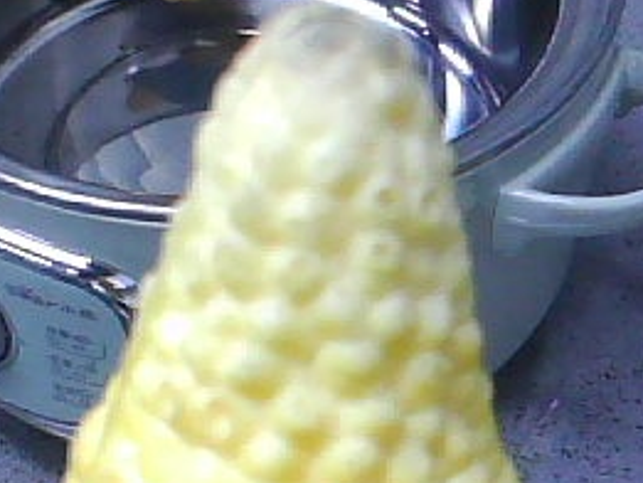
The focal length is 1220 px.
viewer distance to pixel [338, 304] = 8.6 cm
relative depth pixel [205, 75] wrt pixel [277, 449] = 39.3 cm
depth at pixel [319, 282] = 8.6 cm
pixel [114, 242] camera depth = 29.8 cm
estimated depth of pixel [294, 139] = 8.6 cm
pixel [131, 154] depth estimate = 45.5 cm
Euclidean distance pixel [277, 449] to pixel [294, 139] = 2.2 cm
